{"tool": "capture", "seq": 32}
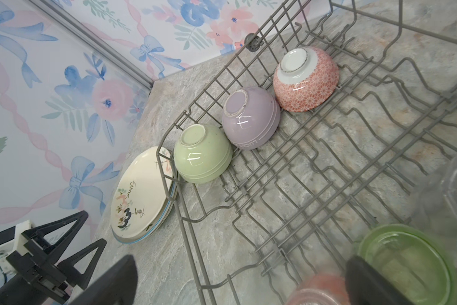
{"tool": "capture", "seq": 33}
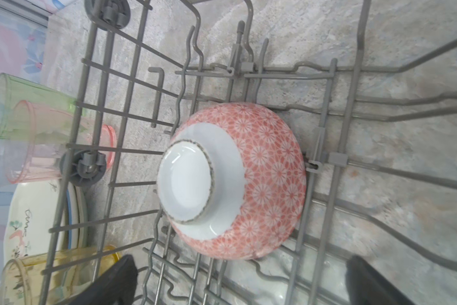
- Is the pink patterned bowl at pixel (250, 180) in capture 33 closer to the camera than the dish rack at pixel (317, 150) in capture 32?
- yes
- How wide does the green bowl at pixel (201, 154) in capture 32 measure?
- 10.2 cm
